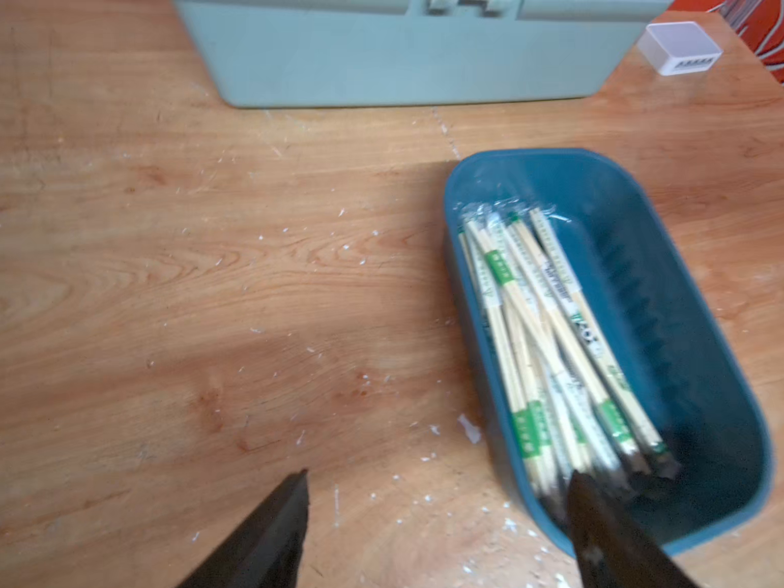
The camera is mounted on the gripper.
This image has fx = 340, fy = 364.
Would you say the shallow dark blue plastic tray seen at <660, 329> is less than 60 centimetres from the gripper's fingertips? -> Yes.
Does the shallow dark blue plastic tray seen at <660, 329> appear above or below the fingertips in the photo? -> Above.
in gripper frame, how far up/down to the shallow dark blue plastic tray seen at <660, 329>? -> Down by 5.1 centimetres.
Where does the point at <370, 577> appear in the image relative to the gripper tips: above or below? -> Below.
